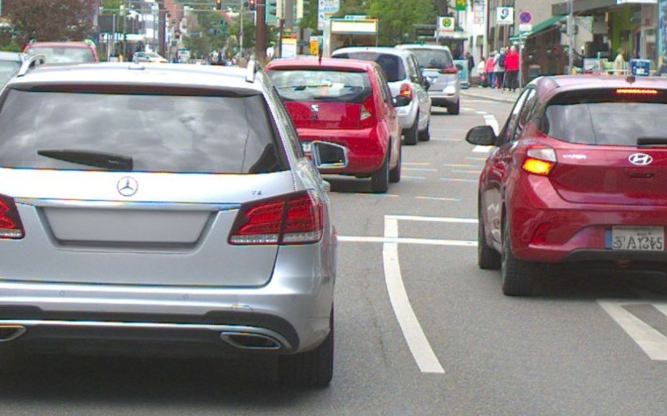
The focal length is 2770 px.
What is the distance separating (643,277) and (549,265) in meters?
0.60

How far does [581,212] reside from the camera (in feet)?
57.8

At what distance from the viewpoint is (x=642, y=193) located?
694 inches

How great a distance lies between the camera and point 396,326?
15880mm

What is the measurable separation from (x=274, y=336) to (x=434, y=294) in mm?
7036

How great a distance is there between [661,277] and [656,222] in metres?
0.39

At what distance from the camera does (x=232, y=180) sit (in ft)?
37.8

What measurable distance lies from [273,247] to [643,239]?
663 centimetres

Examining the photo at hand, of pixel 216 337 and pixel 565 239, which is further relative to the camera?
pixel 565 239

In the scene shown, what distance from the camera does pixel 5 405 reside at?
12.0 m

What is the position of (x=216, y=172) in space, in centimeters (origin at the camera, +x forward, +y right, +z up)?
(1147, -49, 15)

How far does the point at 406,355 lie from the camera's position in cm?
1451

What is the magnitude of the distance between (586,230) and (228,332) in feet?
21.5

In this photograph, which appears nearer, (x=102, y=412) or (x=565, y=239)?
(x=102, y=412)

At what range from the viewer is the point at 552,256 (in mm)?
17681

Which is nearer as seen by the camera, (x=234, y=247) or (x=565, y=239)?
(x=234, y=247)

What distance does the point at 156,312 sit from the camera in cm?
1133

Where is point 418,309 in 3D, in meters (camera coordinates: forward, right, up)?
(17.23, 0.53, -0.63)

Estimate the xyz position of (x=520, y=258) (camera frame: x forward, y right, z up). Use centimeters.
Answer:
(2039, 137, -36)

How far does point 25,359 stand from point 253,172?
122cm

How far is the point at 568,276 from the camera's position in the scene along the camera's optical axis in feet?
58.2
